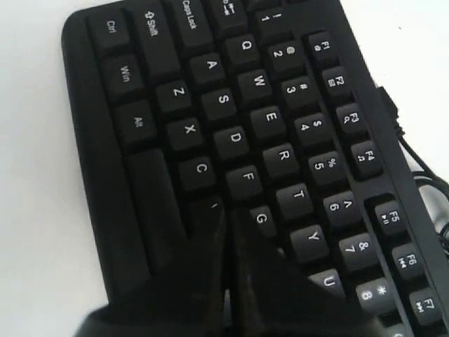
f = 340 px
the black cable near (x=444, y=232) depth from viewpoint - 0.173 m
